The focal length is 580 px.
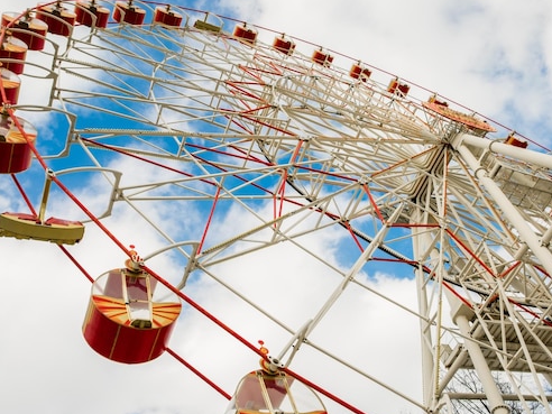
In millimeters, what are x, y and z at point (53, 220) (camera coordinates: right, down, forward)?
(-2980, 180, 7762)

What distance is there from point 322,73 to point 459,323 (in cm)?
923

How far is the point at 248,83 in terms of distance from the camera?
48.4ft

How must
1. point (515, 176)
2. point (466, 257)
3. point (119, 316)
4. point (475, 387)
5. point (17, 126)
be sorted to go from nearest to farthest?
point (119, 316), point (17, 126), point (515, 176), point (466, 257), point (475, 387)

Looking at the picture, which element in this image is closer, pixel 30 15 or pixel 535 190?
pixel 535 190

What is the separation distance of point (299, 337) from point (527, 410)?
3470mm

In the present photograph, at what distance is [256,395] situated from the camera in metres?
6.65

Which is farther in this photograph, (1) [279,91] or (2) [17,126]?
(1) [279,91]

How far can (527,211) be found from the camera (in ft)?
44.2

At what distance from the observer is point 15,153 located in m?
9.11

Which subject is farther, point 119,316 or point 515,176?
point 515,176

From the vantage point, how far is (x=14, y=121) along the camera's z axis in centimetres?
916

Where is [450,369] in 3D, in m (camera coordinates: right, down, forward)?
(3.17, 2.96, 10.47)

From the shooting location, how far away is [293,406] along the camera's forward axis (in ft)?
21.8

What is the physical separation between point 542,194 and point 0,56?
37.9ft

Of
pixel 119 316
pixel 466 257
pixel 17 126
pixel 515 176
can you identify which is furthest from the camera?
pixel 466 257

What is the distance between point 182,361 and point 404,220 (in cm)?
1051

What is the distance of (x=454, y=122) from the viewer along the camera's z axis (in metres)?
13.0

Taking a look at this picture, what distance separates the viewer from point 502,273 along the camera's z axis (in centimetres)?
1184

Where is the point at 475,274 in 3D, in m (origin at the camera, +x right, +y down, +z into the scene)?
(4.26, 1.44, 12.34)

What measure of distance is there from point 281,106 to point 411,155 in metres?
3.59

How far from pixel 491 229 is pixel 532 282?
2.22 metres

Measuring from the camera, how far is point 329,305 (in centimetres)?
865
